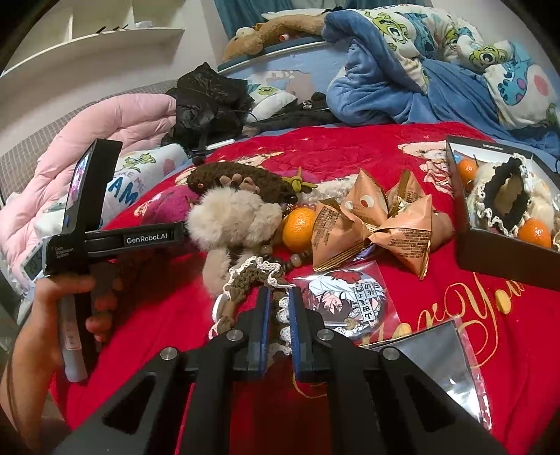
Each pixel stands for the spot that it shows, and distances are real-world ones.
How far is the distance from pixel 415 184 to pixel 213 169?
194 mm

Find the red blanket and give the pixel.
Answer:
(402, 165)

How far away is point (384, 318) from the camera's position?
11.1 centimetres

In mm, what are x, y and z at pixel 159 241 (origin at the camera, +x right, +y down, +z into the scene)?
(-94, 3, 151)

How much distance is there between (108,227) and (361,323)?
1.605ft

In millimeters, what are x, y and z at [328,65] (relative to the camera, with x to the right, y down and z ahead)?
(282, -973, 906)

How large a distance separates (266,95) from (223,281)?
1.217 metres

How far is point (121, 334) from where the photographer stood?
14.9 cm

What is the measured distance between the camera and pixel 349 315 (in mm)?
118

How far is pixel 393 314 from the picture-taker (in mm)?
112

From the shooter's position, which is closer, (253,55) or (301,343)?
(301,343)

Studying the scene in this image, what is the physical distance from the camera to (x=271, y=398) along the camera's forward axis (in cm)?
9.4

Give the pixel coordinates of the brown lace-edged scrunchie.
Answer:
(251, 276)

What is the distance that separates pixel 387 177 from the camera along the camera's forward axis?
0.267 meters

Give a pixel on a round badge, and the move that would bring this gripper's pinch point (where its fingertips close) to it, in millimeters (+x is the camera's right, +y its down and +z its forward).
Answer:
[345, 303], offset (40, 4, -4)

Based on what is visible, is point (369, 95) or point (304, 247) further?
point (369, 95)

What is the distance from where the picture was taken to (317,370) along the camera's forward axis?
6.3cm

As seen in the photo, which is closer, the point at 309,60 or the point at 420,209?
the point at 420,209

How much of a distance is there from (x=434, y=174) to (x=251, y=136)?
0.851m

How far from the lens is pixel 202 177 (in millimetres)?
210
